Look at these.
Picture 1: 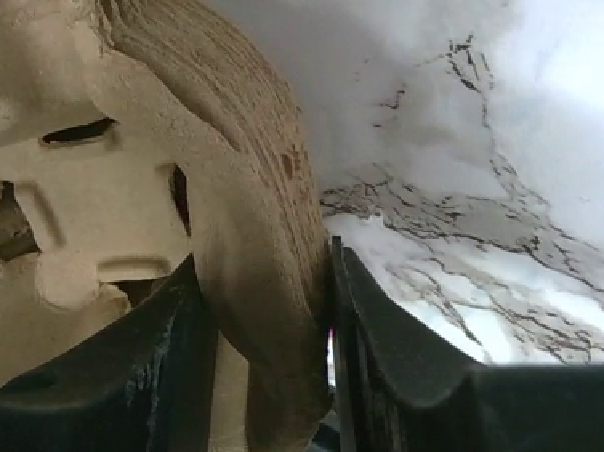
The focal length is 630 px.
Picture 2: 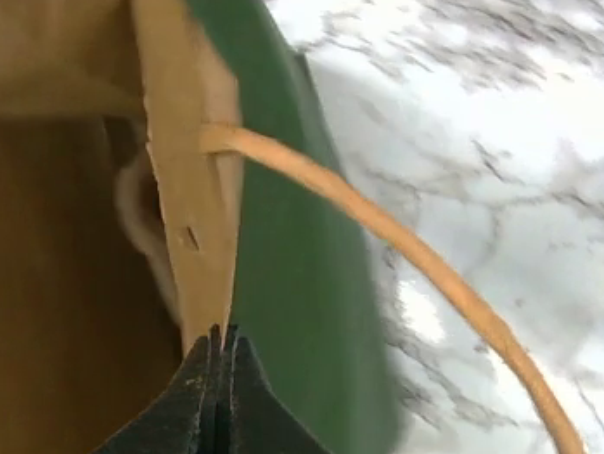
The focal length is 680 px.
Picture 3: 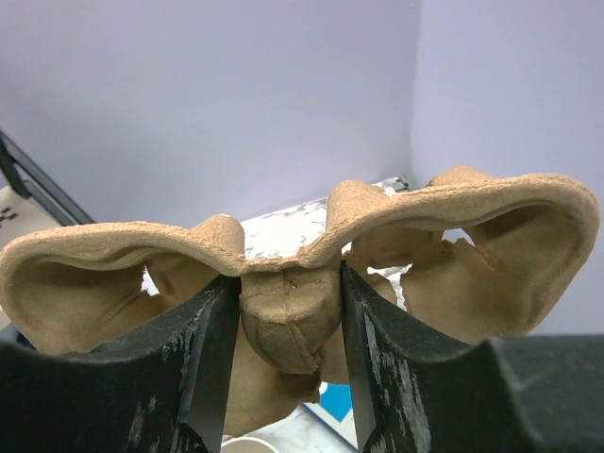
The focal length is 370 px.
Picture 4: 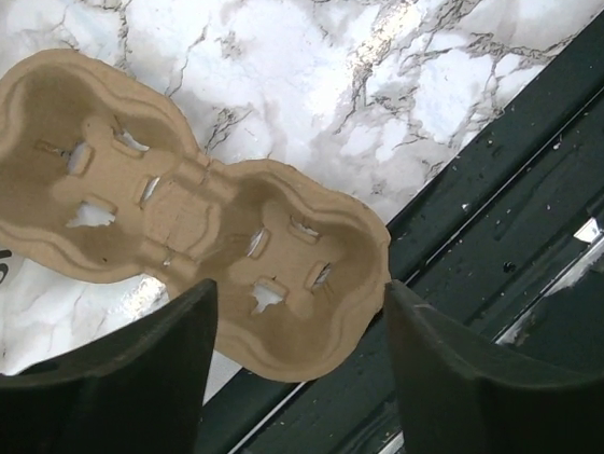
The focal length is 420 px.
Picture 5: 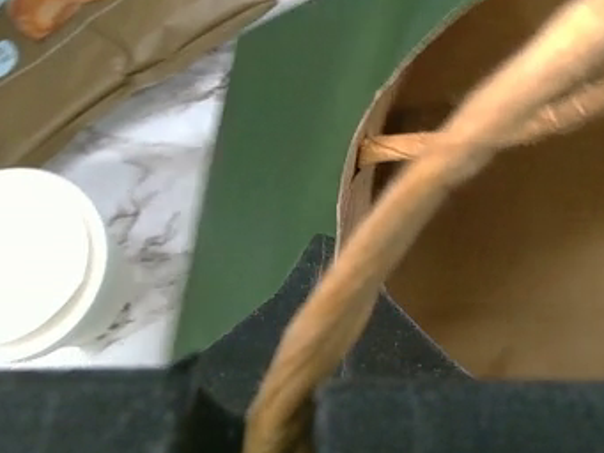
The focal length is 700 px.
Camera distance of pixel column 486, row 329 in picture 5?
Around 257 millimeters.
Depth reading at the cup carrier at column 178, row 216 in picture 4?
Around 213 millimeters.
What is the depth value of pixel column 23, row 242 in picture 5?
Around 326 millimeters.
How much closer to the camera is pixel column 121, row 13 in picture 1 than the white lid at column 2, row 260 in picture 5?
225 millimeters.
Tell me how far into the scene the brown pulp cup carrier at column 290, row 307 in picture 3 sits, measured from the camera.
Around 117 millimeters.
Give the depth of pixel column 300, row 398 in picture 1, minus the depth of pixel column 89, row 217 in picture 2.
-137 millimeters.
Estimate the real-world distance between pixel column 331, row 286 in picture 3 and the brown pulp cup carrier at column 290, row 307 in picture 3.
Around 15 millimeters.
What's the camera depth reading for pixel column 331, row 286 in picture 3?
Around 122 millimeters.
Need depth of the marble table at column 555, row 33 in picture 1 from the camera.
Around 130 millimeters.
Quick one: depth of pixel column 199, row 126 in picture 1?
Around 103 millimeters.
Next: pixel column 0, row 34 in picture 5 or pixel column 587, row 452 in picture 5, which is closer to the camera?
Pixel column 587, row 452 in picture 5.
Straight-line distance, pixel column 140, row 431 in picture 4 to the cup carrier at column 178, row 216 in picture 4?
Around 143 millimeters.
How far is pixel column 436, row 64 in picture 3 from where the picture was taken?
Around 573 millimeters.
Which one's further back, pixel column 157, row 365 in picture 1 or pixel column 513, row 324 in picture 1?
Pixel column 513, row 324 in picture 1.
